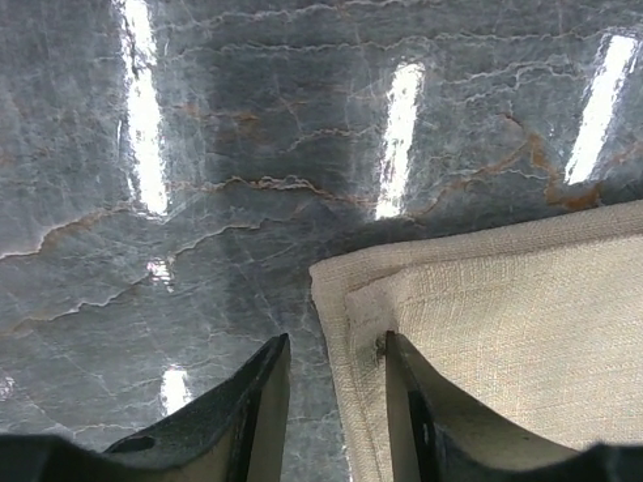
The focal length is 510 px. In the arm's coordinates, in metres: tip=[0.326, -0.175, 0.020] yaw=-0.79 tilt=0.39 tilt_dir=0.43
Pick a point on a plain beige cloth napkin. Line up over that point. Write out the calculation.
Plain beige cloth napkin: pixel (597, 324)
Where the gripper would land: (333, 335)
Gap right in the image ≈ 0.086 m
Gap up in the image ≈ -0.004 m
Image right, in the arm's axes = (cos(yaw), sin(yaw)) = (cos(-0.79), sin(-0.79)) = (0.704, -0.710)
Image up, in the arm's axes = (-sin(yaw), cos(yaw)) = (0.710, 0.704)
Move = gap right × image right + gap up × image up = 0.086 × (0.704, -0.710) + (-0.004) × (0.710, 0.704) = (0.058, -0.064) m
Target = tip + move = (0.326, -0.175) + (0.058, -0.064) = (0.384, -0.239) m
Distance to move = √(0.058² + (-0.064)²) = 0.086 m
Already lined up (within 0.02 m)? 0.086 ≥ 0.02, so no
